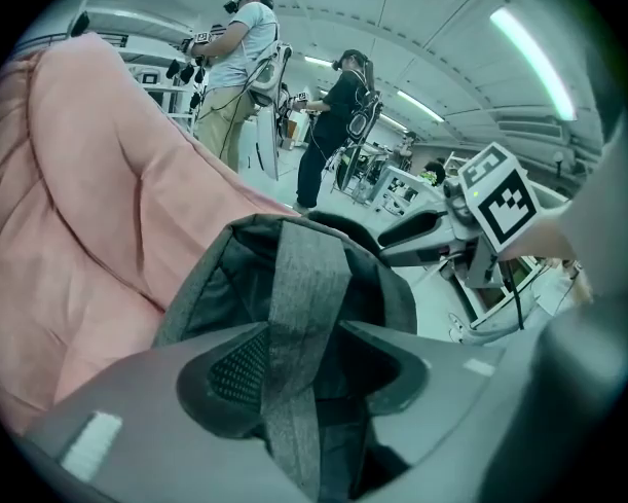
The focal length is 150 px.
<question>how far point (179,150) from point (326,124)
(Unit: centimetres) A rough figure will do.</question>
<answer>That's roughly 121 centimetres.</answer>
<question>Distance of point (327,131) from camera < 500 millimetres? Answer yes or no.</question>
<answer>No.</answer>
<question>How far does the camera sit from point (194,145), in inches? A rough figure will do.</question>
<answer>Estimated at 8 inches.</answer>
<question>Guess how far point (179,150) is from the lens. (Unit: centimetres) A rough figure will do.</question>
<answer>The camera is 17 centimetres from point (179,150).</answer>
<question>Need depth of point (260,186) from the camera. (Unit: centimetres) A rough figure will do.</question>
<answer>Approximately 190 centimetres.</answer>
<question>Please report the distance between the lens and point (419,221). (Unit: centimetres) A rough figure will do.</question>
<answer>It's roughly 20 centimetres from the lens.</answer>
